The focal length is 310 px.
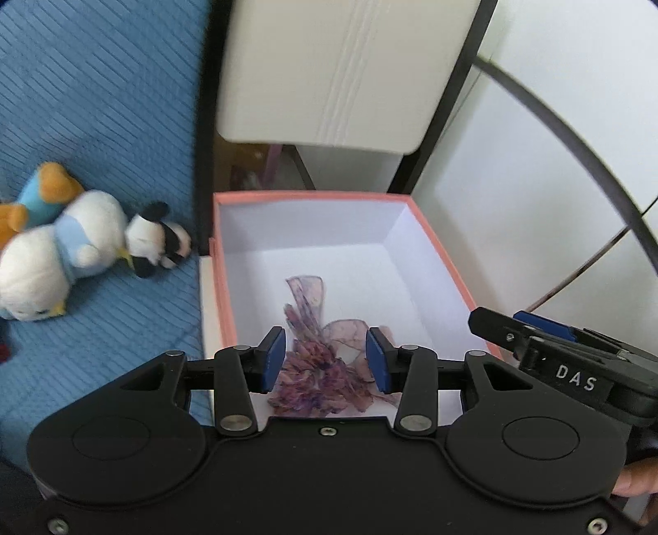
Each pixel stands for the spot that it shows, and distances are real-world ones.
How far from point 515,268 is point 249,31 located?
452 mm

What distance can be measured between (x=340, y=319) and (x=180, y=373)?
33.2 centimetres

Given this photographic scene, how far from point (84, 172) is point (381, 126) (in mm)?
419

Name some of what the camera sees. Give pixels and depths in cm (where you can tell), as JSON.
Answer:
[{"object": "plush duck", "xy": [57, 255]}, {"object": "box", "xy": [223, 289]}, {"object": "purple scarf", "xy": [317, 361], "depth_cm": 33.5}, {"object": "plush panda", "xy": [158, 240], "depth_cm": 34.3}]

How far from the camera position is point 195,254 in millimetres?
412

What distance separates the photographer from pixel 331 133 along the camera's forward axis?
1.237 ft

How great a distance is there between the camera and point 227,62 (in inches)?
10.07

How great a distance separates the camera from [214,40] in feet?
0.76

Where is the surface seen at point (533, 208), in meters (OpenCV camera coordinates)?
(0.272, -0.078, 0.355)

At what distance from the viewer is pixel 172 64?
9.77 inches

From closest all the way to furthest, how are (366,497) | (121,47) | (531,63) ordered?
1. (366,497)
2. (121,47)
3. (531,63)

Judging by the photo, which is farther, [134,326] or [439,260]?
[439,260]

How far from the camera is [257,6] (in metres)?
0.22

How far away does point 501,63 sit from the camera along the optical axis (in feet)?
1.12

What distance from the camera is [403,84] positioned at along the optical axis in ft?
1.14

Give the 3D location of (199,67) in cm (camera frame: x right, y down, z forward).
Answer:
(-14.8, -21.6, 26.3)

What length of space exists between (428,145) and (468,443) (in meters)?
0.46

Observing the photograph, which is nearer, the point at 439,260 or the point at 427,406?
the point at 427,406
